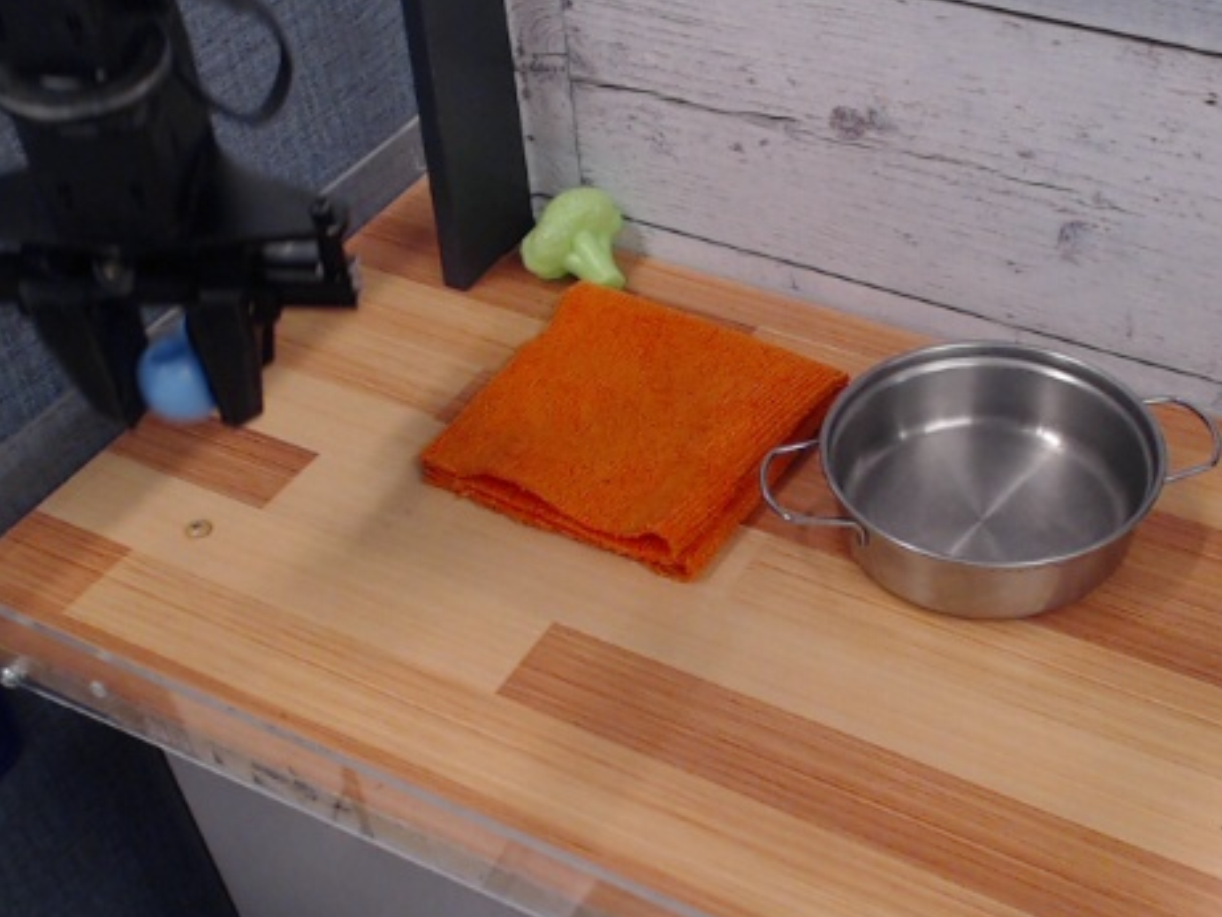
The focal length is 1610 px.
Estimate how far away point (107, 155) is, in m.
0.359
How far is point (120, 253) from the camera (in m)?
0.380
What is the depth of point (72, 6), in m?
0.328
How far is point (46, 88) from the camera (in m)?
0.343
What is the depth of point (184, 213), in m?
0.385
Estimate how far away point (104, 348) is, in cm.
41.1
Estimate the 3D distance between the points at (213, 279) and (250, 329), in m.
0.015
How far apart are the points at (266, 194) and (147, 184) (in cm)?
3.3
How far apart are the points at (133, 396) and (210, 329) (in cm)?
4.8
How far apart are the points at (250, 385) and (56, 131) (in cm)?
8.3
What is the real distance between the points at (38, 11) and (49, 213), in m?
0.058
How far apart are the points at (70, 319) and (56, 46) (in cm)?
8.0
